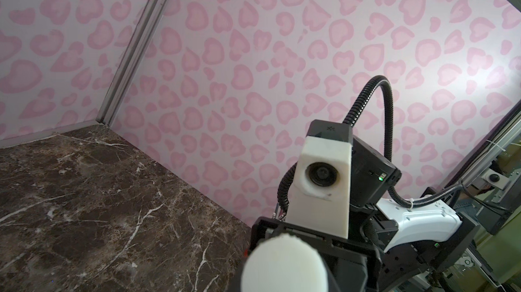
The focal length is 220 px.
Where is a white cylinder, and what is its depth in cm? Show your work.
Pixel: (284, 276)
Opposite edges: (240, 287), (327, 287)
Span in pixels = 327 - 240 = 87 px
Physical span ≈ 2.4 cm
Distance from the camera = focal length * physical span / span in pixels = 220 * 2.4 / 87 = 6.1 cm
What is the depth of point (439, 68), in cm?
64.9
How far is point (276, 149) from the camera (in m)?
0.74
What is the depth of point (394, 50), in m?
0.65
